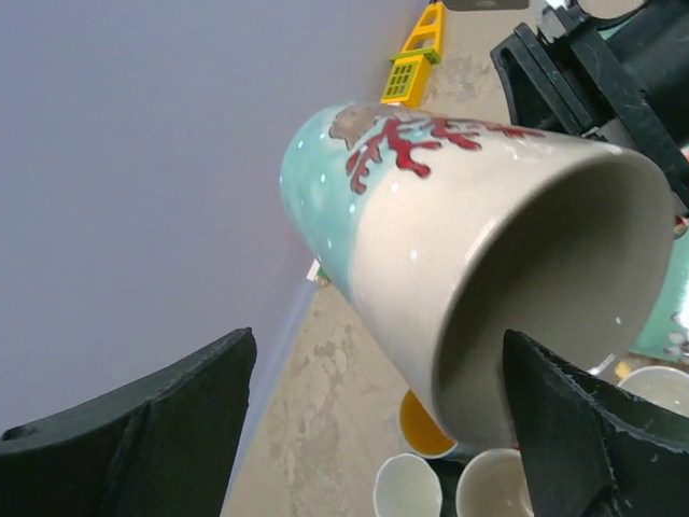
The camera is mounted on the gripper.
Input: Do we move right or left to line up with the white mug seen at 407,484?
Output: right
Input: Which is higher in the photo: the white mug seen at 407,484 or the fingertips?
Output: the fingertips
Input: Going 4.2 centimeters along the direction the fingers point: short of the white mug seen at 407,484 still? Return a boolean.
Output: true
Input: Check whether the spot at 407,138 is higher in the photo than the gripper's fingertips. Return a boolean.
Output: true
